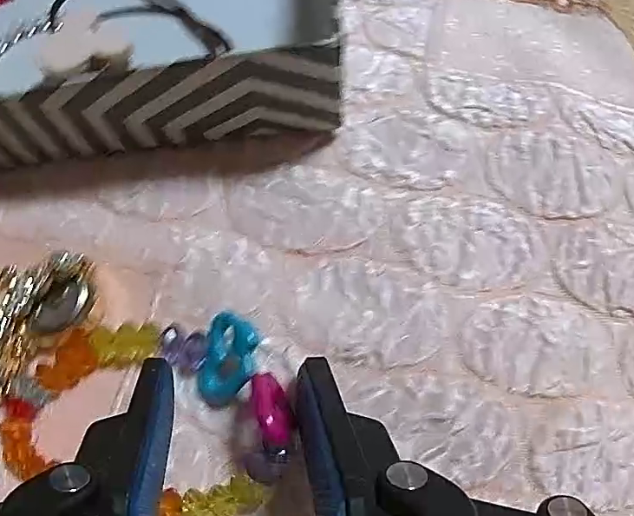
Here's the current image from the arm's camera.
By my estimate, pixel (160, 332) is 13.7 centimetres from the camera.
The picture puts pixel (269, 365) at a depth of 13.2 centimetres.
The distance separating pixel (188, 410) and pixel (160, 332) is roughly 2.3 centimetres.
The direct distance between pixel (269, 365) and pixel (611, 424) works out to 9.1 centimetres.
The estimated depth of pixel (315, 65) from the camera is 13.3 centimetres.
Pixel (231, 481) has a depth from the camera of 12.0 centimetres.
